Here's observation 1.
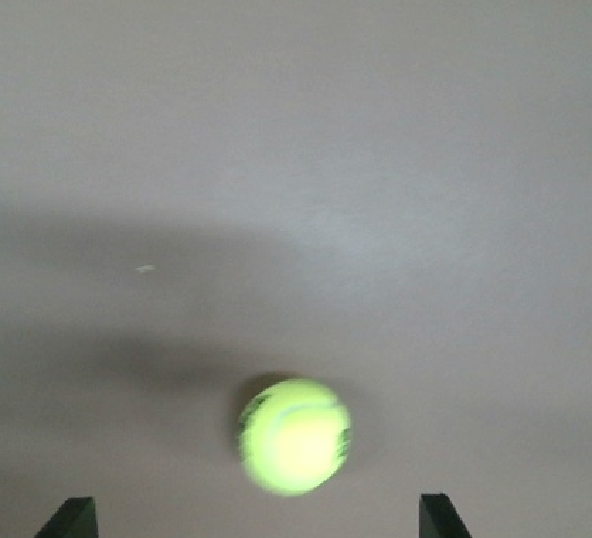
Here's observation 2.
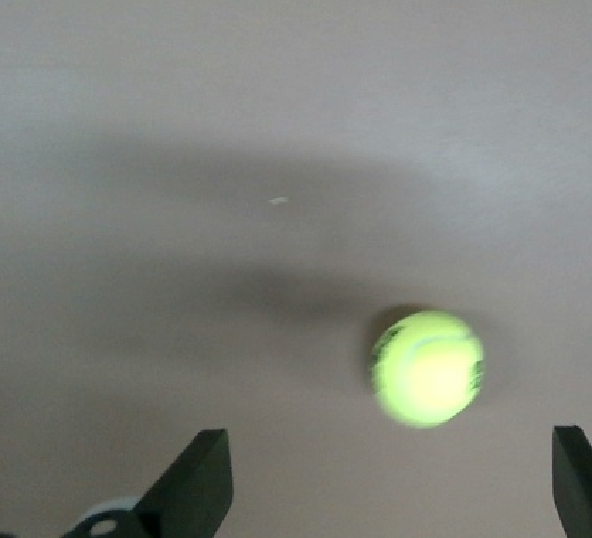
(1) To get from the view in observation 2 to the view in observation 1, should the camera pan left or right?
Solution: right
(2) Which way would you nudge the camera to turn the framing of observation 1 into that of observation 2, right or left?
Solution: left
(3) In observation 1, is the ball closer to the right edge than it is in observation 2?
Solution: no
